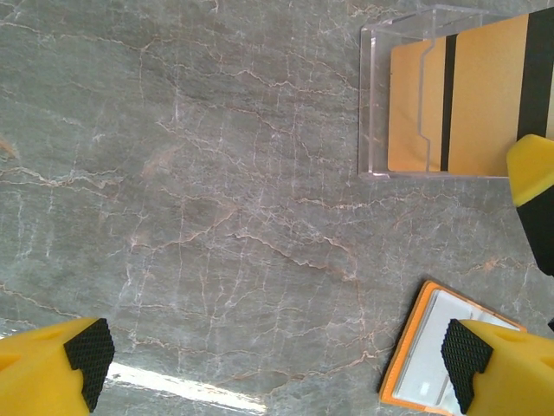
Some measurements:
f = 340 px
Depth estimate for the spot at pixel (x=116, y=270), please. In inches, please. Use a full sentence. The spot at pixel (x=116, y=270) has a depth from the camera of 7.3 inches.
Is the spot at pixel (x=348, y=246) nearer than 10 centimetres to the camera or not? nope
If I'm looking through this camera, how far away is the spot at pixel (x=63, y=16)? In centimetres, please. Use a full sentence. Looking through the camera, the spot at pixel (x=63, y=16) is about 16.5 centimetres away.
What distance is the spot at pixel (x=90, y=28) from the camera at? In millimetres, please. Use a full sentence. The estimated depth of the spot at pixel (x=90, y=28) from the camera is 170 millimetres.
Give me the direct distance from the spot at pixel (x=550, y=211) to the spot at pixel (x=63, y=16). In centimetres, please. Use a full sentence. As the crow flies, the spot at pixel (x=550, y=211) to the spot at pixel (x=63, y=16) is 25.1 centimetres.
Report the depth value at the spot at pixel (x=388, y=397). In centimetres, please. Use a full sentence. Seen from the camera, the spot at pixel (x=388, y=397) lies at a depth of 27.1 centimetres.
